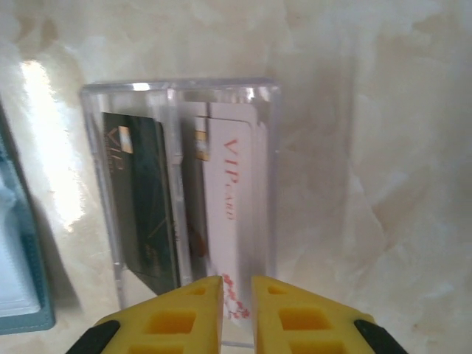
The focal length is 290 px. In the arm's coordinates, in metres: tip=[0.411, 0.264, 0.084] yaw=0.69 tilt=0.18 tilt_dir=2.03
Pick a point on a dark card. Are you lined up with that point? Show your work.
Dark card: at (144, 206)
Where the gripper would land: (231, 207)
Gap right in the picture ≈ -0.038 m
Gap up in the picture ≈ 0.016 m
Picture right, in the arm's axes = (cos(yaw), sin(yaw)) = (cos(0.69), sin(0.69)) = (0.771, 0.637)
Picture up, in the arm's axes = (-sin(yaw), cos(yaw)) = (-0.637, 0.771)
Move = gap right · picture right + gap up · picture up = -0.038 · (0.771, 0.637) + 0.016 · (-0.637, 0.771) = (-0.039, -0.012) m
New position = tip + move = (0.411, 0.264) + (-0.039, -0.012) = (0.372, 0.252) m
Distance to move = √((-0.039)² + (-0.012)²) = 0.041 m
Lined up (within 0.02 m)? 0.041 ≥ 0.02, so no
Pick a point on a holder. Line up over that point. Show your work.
Holder: at (18, 243)
Where the gripper would land: (231, 207)
Gap right in the picture ≈ -0.115 m
Gap up in the picture ≈ -0.015 m
Picture right, in the arm's axes = (cos(yaw), sin(yaw)) = (cos(0.69), sin(0.69)) = (0.771, 0.637)
Picture up, in the arm's axes = (-sin(yaw), cos(yaw)) = (-0.637, 0.771)
Move = gap right · picture right + gap up · picture up = -0.115 · (0.771, 0.637) + (-0.015) · (-0.637, 0.771) = (-0.079, -0.085) m
New position = tip + move = (0.411, 0.264) + (-0.079, -0.085) = (0.332, 0.179) m
Distance to move = √((-0.079)² + (-0.085)²) = 0.116 m
Lined up already (within 0.02 m)? 0.116 ≥ 0.02, so no
